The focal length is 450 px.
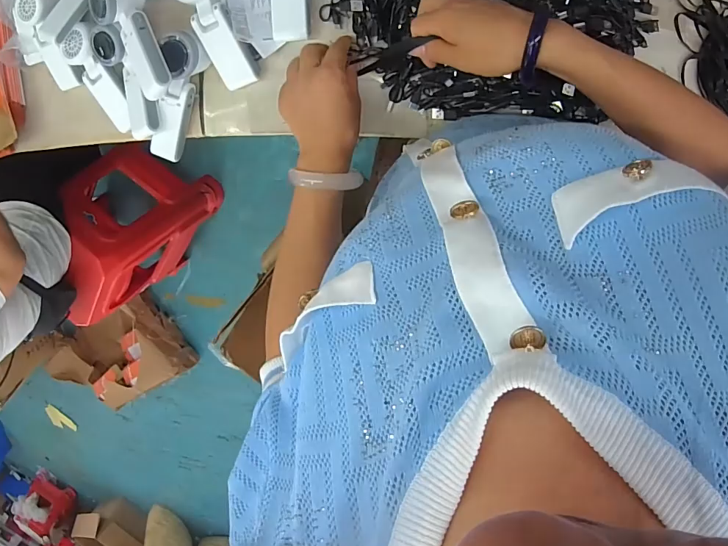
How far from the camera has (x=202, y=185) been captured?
131.8cm

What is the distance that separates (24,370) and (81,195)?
1127 mm

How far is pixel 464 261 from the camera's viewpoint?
0.720ft

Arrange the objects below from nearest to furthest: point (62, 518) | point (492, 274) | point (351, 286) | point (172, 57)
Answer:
point (492, 274)
point (351, 286)
point (172, 57)
point (62, 518)

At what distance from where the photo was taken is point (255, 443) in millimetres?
262

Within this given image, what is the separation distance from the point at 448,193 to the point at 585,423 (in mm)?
155

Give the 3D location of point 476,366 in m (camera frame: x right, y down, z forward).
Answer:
(0.053, 0.044, 0.204)

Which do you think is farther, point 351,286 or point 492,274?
point 351,286

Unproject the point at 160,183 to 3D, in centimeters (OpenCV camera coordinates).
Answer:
(-59.3, -26.1, 121.2)

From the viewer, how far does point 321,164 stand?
415mm

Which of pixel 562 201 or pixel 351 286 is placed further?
pixel 351 286

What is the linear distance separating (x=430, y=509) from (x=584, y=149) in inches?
7.63

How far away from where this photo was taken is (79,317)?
3.287ft

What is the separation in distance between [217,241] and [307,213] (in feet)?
3.79

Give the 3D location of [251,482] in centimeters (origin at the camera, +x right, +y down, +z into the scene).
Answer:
(-6.7, 12.8, 24.9)

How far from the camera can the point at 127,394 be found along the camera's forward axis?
1.64 meters

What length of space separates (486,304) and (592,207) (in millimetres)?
70

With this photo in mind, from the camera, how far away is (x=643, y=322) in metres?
0.17

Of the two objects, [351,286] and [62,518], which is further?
[62,518]

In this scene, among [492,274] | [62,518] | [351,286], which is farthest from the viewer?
[62,518]

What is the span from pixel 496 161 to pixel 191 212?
3.882ft

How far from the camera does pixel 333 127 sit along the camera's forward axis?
39.9 centimetres

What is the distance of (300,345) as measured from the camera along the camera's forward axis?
0.28 metres
